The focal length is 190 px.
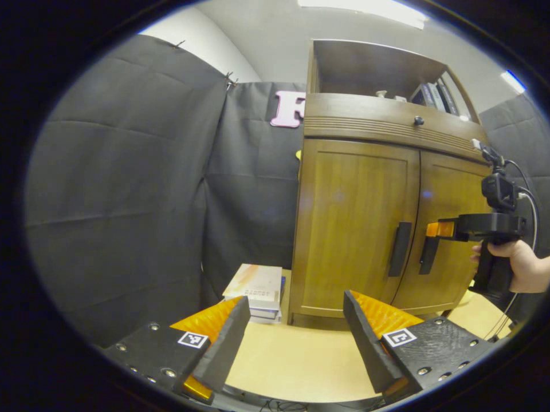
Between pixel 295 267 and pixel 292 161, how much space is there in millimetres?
722

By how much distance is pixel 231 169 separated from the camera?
0.98 meters

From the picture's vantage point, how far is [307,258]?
1.441 ft

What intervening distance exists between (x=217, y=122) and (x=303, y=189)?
89.3cm

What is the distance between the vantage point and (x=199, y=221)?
0.90 m

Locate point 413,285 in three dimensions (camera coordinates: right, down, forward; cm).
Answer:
(37.4, 25.2, 34.7)

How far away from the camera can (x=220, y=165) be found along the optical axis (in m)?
0.98

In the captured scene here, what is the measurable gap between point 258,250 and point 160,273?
55.8 cm

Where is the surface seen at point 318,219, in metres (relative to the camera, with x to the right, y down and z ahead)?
(0.103, 0.036, 0.422)

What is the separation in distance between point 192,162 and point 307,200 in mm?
696

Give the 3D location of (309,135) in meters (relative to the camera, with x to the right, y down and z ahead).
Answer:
(0.081, -0.198, 0.412)

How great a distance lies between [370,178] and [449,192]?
231mm

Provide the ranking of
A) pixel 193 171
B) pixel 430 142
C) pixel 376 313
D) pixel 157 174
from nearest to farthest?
1. pixel 376 313
2. pixel 430 142
3. pixel 157 174
4. pixel 193 171

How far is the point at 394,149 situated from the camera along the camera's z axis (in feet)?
1.16

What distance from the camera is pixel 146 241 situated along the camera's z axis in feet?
2.04

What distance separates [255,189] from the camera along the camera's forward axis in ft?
3.28

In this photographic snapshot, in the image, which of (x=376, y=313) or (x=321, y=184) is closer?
(x=376, y=313)

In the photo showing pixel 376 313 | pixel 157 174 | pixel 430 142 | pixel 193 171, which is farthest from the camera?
pixel 193 171

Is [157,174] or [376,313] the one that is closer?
[376,313]

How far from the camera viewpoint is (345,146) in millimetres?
390

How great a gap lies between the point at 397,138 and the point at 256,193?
77.4 centimetres

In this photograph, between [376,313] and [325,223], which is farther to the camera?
[325,223]

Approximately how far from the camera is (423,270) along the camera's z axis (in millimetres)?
313
